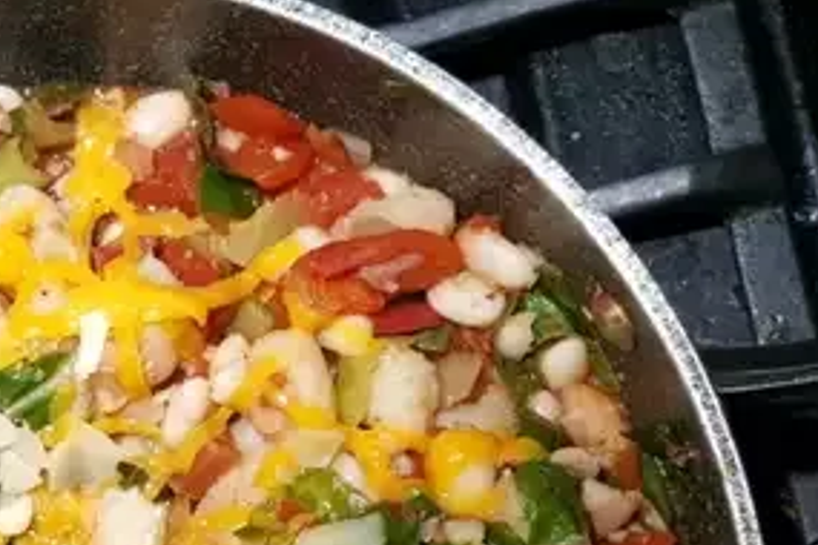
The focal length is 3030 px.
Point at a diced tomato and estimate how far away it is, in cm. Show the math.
Location: (374, 271)
Opposite edges: (291, 285), (457, 253)
Size in pixels = sqrt((457 - 291)^2 + (285 - 253)^2) = 169 px
True size ≈ 3.4 cm
Depth = focal length * true size / size in pixels = 3030 * 3.4 / 169 = 61.0 cm
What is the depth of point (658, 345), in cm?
58.7
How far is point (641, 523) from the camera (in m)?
0.61
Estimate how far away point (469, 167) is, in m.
0.62
